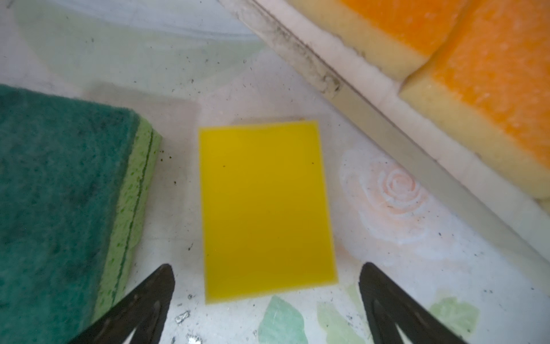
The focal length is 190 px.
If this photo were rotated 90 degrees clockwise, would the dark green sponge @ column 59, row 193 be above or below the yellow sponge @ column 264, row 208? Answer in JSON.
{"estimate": "above"}
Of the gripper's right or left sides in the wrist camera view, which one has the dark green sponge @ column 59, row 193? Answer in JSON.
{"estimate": "left"}
